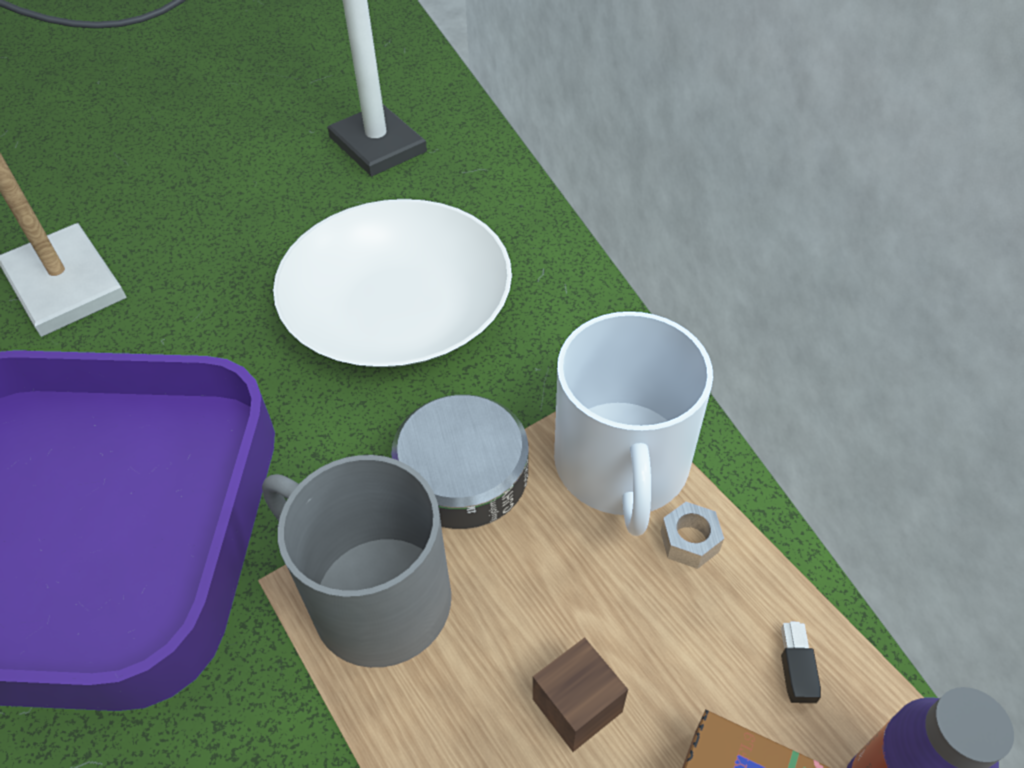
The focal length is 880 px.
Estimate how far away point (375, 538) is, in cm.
53.2
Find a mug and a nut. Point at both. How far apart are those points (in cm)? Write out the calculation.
Mug: pixel (629, 390), depth: about 58.7 cm
Nut: pixel (695, 521), depth: about 53.4 cm
Difference in the image plane: about 8.6 cm
Depth difference = 58.7 - 53.4 = 5.3 cm
Straight-line distance = sqrt(difference in the image plane^2 + depth difference^2) = sqrt(8.6^2 + 5.3^2) = 10.1 cm
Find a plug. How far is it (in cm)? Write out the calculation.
Pixel: (799, 665)
Edges: (792, 622), (806, 702)
Size in the image = sqrt((806 - 792)^2 + (702 - 622)^2) = 81 px
Physical size: about 4.3 cm
Depth = focal length * physical size / size in the image = 880 * 4.3 / 81 = 46.7 cm
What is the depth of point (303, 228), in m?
0.724
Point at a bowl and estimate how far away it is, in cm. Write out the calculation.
Pixel: (392, 283)
Edges: (275, 303), (509, 264)
Size in the image = sqrt((509 - 275)^2 + (303 - 264)^2) = 237 px
Physical size: about 17.2 cm
Depth = focal length * physical size / size in the image = 880 * 17.2 / 237 = 63.9 cm
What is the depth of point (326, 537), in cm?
50.3
